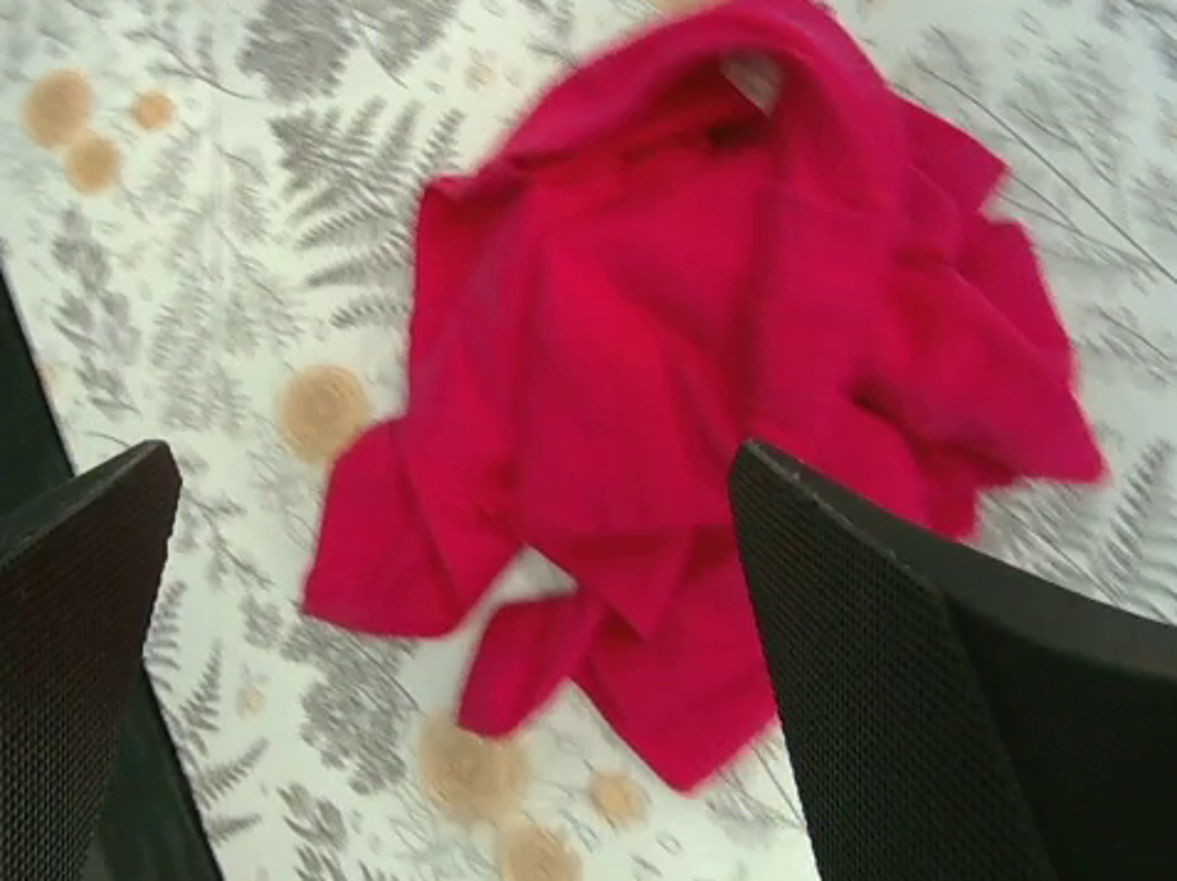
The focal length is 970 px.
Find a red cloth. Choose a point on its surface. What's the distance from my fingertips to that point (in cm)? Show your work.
Where the fingertips would meet: pixel (450, 461), depth ≈ 14.9 cm
Red cloth: pixel (674, 275), depth ≈ 30.1 cm
Forward = object depth − fingertip depth = 30.1 − 14.9 = 15.2 cm
Right of the fingertips ≈ 6.8 cm
Down from the fingertips ≈ -3.8 cm
Straight-line distance = √(forward² + right² + down²) = √(15.2² + 6.8² + (-3.8)²) = 17.1 cm
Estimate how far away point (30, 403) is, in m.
0.443
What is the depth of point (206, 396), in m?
0.419
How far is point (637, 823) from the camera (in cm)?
33.7
